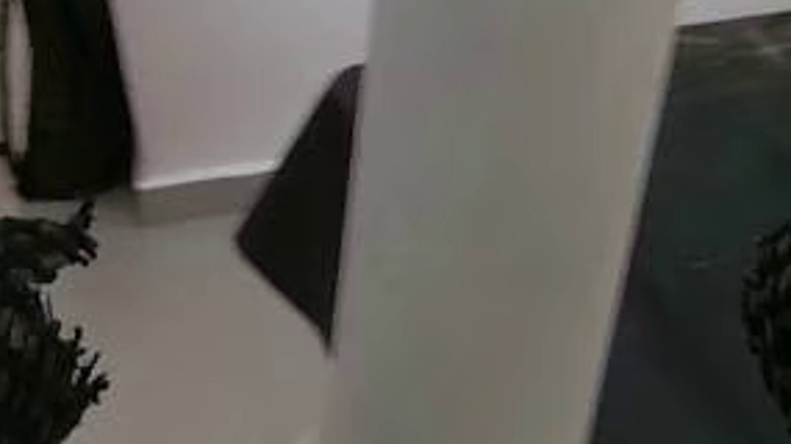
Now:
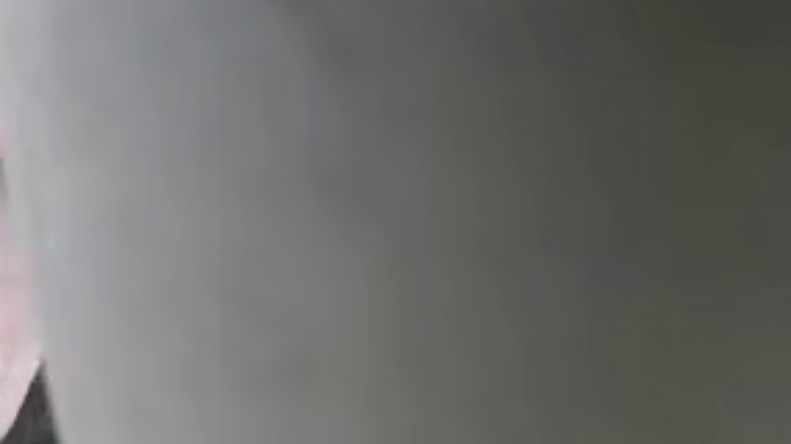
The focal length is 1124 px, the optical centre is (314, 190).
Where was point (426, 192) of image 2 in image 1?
out of view
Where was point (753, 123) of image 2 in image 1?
out of view
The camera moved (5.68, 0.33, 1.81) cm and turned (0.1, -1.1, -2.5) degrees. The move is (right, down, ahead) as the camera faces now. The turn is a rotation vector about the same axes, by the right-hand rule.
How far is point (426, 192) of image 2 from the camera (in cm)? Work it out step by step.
Match in image 1: out of view, so can't triangulate
Depth ≈ 4.7 cm
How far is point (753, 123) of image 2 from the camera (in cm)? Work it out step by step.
Match in image 1: out of view, so can't triangulate
Depth ≈ 4.4 cm
